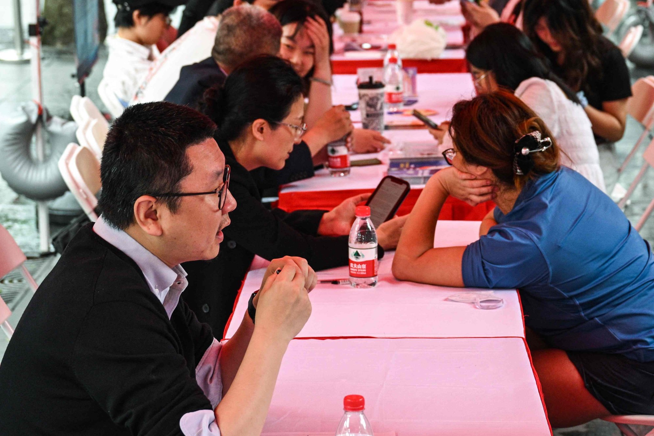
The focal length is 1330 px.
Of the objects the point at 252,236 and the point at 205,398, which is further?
the point at 252,236

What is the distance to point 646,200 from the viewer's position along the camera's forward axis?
21.5 ft

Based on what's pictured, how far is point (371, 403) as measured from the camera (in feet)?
8.92

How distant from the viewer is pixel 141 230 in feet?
7.82

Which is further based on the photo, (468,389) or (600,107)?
(600,107)

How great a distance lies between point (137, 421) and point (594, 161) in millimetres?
2632

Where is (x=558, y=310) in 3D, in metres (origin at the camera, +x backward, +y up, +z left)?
(-3.43, -0.24, -0.60)

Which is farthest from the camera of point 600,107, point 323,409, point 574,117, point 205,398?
point 600,107

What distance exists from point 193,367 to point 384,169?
208 centimetres

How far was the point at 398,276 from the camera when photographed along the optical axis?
350 cm

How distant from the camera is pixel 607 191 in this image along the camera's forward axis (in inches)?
258

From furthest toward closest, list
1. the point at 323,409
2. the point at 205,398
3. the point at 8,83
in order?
the point at 8,83, the point at 323,409, the point at 205,398

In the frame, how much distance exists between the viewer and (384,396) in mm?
2751

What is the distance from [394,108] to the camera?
224 inches

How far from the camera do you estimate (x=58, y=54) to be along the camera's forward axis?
1064 centimetres

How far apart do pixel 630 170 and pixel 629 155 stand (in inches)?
46.9

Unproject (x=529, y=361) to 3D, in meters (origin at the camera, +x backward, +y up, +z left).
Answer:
(-2.91, -0.31, -0.44)

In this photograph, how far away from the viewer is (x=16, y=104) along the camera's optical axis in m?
8.89

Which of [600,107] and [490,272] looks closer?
[490,272]

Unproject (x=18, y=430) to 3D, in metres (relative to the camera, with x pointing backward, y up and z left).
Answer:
(-2.29, -0.36, 0.52)

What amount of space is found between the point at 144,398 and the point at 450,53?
200 inches

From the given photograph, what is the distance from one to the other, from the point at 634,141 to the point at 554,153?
4686 mm

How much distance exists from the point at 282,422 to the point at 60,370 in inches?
20.8
